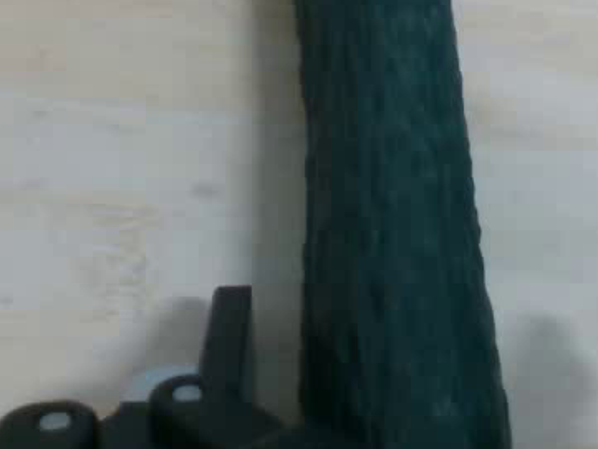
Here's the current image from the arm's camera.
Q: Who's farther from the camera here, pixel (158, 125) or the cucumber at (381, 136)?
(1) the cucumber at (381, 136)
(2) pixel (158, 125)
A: 2
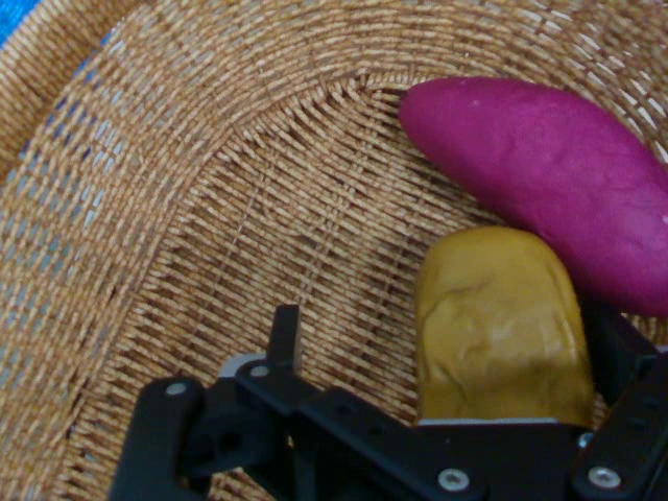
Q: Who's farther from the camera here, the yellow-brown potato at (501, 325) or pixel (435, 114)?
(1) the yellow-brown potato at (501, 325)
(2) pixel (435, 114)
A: 2
